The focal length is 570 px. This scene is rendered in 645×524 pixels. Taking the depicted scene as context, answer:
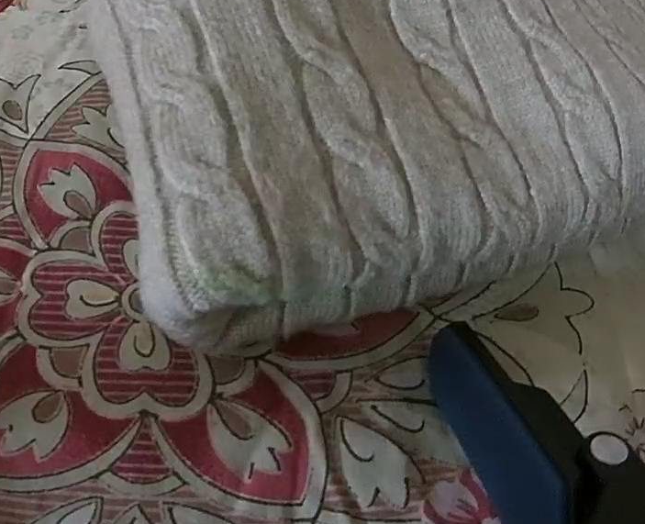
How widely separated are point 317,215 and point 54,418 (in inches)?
2.63

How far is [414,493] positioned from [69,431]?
7.1 centimetres

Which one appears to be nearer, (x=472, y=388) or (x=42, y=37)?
(x=472, y=388)

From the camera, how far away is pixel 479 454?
0.319 feet

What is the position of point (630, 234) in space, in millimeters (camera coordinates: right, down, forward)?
(96, -5, 155)

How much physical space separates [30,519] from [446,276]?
94 mm

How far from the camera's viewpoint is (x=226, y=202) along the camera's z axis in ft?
0.294

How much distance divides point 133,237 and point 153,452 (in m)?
0.051

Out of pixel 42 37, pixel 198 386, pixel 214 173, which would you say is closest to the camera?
pixel 214 173

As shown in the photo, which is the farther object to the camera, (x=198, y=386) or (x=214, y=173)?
(x=198, y=386)

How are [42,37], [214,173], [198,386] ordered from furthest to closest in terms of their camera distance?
[42,37], [198,386], [214,173]

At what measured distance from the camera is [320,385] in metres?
0.117

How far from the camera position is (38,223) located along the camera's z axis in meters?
0.123

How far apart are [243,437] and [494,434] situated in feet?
0.159

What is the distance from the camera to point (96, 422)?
0.104m

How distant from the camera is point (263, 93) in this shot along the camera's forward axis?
3.80 inches

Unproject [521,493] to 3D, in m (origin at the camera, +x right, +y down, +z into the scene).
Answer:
(0.033, 0.037, 0.082)

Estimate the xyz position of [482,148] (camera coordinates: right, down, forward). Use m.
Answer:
(0.032, -0.021, 0.107)

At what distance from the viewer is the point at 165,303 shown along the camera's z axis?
8.9 centimetres

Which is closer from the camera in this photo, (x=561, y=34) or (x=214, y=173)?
(x=214, y=173)

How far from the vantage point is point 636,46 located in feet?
0.421

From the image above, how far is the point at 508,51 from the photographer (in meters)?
0.113
